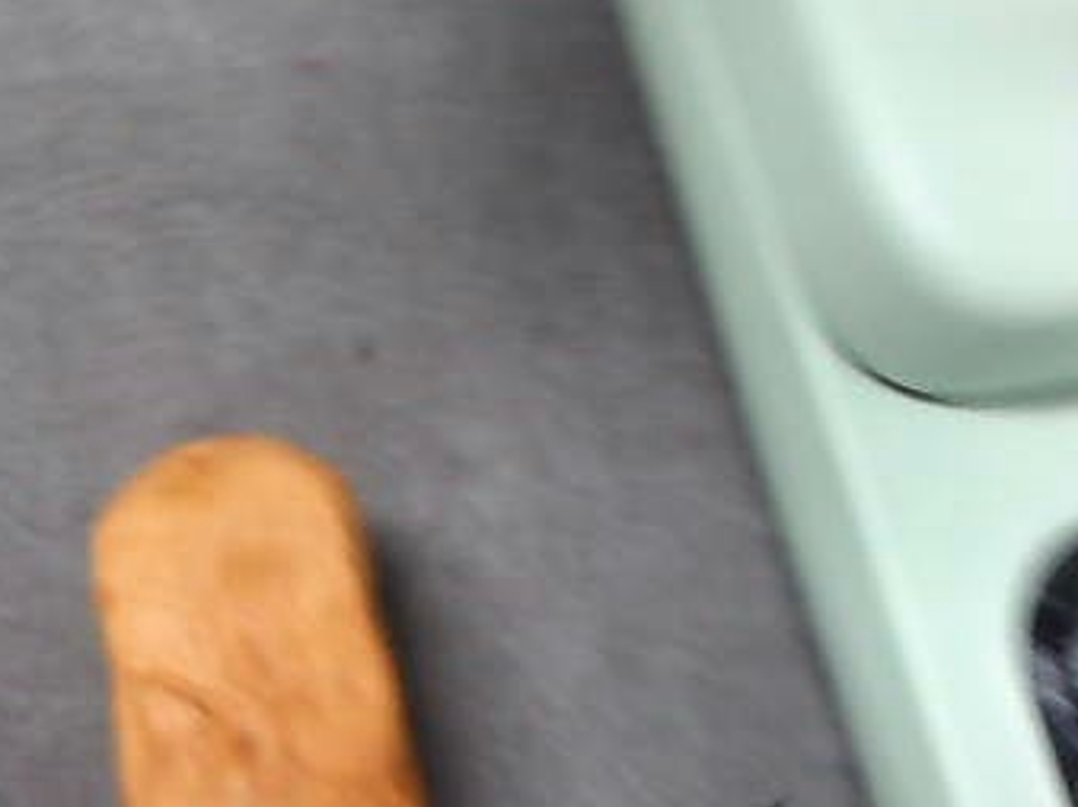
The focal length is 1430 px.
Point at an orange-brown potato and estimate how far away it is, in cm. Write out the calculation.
Position in the image: (266, 712)
Opposite edges: (114, 745), (404, 700)
Apparent size = sqrt((404 - 114)^2 + (745 - 700)^2) = 293 px
Physical size ≈ 4.7 cm
Depth = focal length * physical size / apparent size = 1430 * 4.7 / 293 = 22.9 cm
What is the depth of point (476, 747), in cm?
27.8
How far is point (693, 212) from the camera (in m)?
0.283
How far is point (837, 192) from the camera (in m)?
0.235
